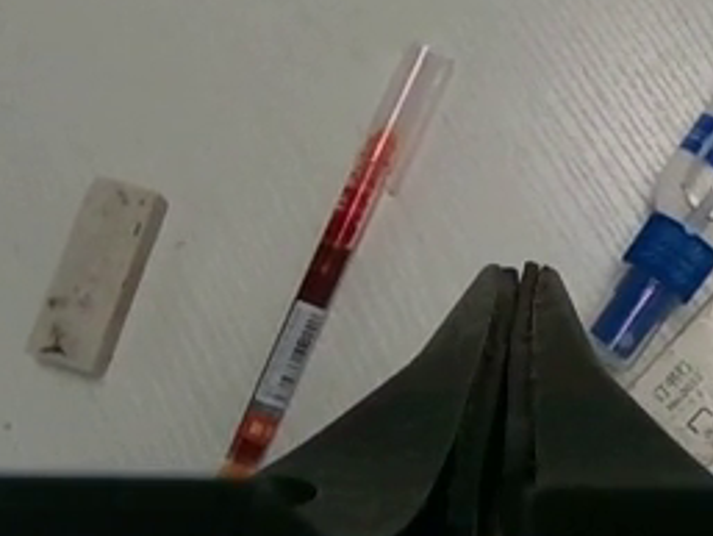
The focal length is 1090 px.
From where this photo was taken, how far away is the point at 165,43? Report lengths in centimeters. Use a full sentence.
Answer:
Seen from the camera, the point at 165,43 lies at a depth of 35 centimeters.
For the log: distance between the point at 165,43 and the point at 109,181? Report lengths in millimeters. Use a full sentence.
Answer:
Going straight from the point at 165,43 to the point at 109,181 covers 47 millimeters.
